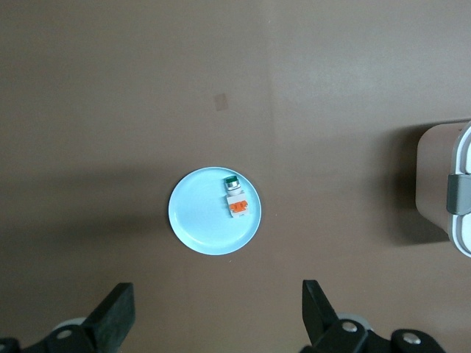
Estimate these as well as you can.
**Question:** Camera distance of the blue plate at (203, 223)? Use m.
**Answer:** 0.586 metres

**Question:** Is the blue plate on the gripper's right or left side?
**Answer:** left

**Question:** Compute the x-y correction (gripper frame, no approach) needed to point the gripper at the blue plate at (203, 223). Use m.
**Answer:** left: 0.061 metres; down: 0.065 metres

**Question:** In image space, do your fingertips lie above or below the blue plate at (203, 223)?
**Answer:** below

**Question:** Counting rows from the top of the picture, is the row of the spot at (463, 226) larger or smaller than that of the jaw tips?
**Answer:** smaller

